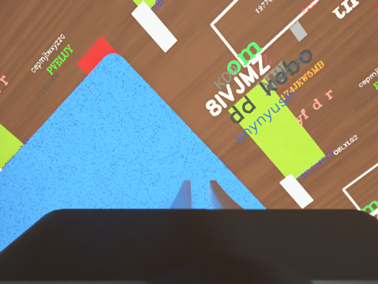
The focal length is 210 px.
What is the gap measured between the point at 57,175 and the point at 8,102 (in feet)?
0.290

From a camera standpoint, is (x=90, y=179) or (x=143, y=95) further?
(x=90, y=179)

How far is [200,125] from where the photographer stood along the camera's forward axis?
0.218m

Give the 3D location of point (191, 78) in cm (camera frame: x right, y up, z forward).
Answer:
(0.3, 6.3, 20.7)

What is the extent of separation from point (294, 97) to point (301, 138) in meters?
0.046

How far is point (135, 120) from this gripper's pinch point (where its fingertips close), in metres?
0.105

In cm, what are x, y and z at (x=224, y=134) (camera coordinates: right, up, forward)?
(3.8, 0.8, 22.1)

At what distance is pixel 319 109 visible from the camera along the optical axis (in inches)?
8.49

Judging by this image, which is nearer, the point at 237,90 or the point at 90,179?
the point at 237,90

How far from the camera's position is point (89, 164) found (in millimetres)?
227

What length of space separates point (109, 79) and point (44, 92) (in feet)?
0.223

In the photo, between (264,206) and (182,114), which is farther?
(264,206)

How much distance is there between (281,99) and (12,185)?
1.004ft

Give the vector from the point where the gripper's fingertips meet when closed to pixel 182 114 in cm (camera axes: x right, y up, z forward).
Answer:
(-1.4, 6.1, 6.3)

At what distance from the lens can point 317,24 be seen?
196 mm

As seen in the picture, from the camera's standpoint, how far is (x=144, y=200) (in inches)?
9.37

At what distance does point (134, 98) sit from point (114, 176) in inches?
3.57

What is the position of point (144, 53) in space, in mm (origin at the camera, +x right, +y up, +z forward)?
(-43, 85, 200)

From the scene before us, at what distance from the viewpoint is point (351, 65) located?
0.205 metres

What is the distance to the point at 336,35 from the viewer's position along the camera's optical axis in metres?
0.198

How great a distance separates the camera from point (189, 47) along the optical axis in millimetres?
199

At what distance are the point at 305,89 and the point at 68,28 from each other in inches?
9.36

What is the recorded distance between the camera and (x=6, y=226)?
0.244 m

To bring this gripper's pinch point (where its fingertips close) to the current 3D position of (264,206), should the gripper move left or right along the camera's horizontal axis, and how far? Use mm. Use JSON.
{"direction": "right", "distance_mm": 81}
